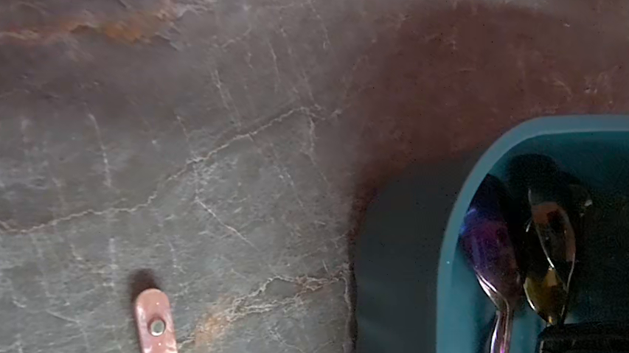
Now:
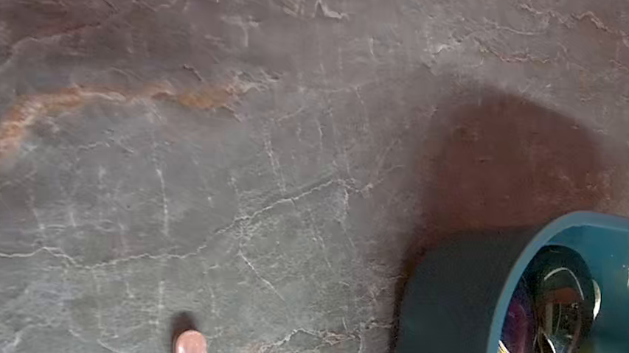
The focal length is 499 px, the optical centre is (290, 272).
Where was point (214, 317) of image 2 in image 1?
[177, 272]
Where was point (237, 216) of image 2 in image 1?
[188, 159]
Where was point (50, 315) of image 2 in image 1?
out of view
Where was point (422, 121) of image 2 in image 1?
[391, 33]
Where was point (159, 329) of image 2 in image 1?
[116, 290]
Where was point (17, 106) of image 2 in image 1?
out of view
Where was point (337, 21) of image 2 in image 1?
out of view
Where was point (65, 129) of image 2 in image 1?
out of view
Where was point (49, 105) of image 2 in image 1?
out of view
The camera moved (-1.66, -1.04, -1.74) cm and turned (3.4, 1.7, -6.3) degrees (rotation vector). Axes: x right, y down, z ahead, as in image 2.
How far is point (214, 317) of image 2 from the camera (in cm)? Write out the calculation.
Match in image 1: (177, 272)
Lens distortion: small
Corrected for the turn = (177, 272) rotated by (-3.4, -1.7, 6.3) degrees = (160, 288)
Shift in x = 160 - 214 = -54 px
Pixels from centre = 160 - 290 = -130 px
Depth = (focal length * move right - pixels from centre * move ahead) / shift = (499 * (-1.66) - (-130) * (-1.74)) / (-54) = (-828.34 - 226.2) / (-54) = -1054.54 / (-54) = 19.5 cm
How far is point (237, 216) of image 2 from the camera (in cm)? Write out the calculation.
Match in image 1: (188, 159)
Lens distortion: small, but non-square pixels can throw off triangulation
Depth by eye: about 19.4 cm
